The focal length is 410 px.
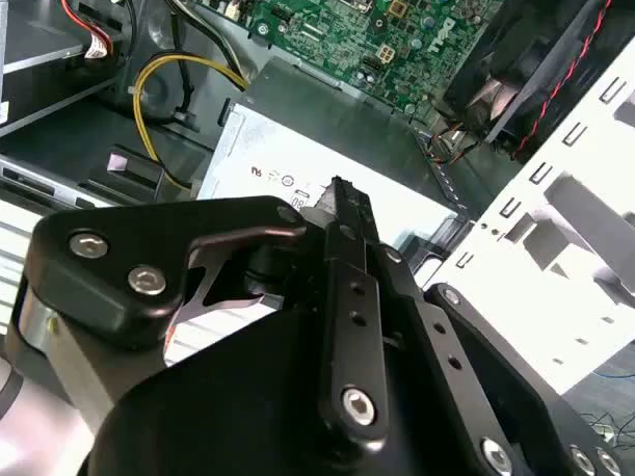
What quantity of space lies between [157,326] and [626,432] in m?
2.590

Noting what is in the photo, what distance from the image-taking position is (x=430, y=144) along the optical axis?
30.2 cm

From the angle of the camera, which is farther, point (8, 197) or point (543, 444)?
point (8, 197)

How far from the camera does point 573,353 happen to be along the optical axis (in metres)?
0.506

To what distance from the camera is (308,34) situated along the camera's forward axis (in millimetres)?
311

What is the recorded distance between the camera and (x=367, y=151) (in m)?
0.240

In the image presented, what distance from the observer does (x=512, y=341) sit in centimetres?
49.7

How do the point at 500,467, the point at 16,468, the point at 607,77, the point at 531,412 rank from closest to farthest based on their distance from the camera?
1. the point at 500,467
2. the point at 531,412
3. the point at 607,77
4. the point at 16,468

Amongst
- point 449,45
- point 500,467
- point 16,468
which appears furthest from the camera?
point 16,468

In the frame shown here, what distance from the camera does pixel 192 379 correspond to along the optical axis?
0.215ft

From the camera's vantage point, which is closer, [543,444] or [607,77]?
[543,444]

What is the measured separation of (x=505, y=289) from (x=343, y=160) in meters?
0.323

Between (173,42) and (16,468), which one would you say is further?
(16,468)

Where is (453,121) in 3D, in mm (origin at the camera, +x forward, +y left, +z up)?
(297, -99, 85)

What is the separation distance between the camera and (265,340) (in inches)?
3.18

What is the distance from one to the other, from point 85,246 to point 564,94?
7.92 inches

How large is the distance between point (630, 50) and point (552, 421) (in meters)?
0.162

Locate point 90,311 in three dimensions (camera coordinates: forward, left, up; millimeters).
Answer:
(71, 39, -13)

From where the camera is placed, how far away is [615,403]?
1.858 m

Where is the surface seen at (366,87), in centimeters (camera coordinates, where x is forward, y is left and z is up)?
(33.0, -3.9, 12.1)

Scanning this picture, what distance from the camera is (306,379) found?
7.6cm

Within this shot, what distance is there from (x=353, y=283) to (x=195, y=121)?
30.8 centimetres

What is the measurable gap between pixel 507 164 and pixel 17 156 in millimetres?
282
